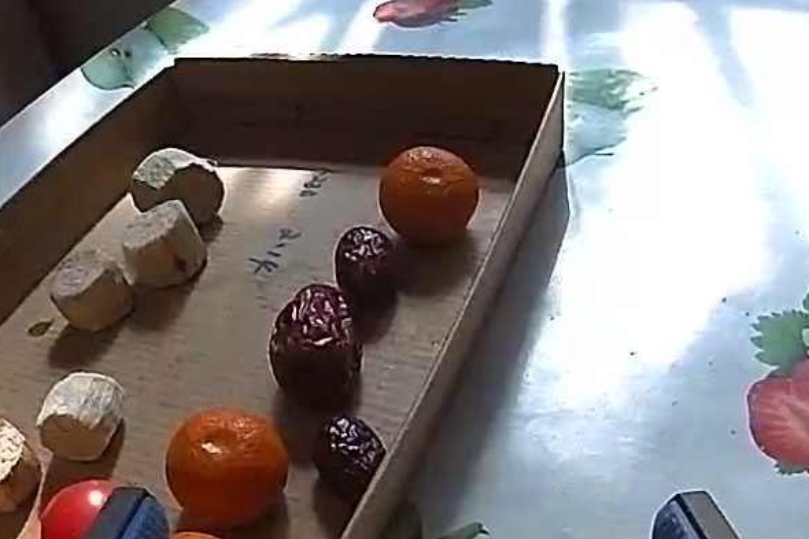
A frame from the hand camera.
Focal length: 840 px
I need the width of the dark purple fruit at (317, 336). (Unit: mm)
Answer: approx. 27mm
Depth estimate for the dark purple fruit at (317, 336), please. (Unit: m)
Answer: approx. 0.244m
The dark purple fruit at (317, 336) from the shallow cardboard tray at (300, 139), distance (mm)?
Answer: approx. 161mm
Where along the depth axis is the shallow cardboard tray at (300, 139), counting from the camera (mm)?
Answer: approx. 381mm
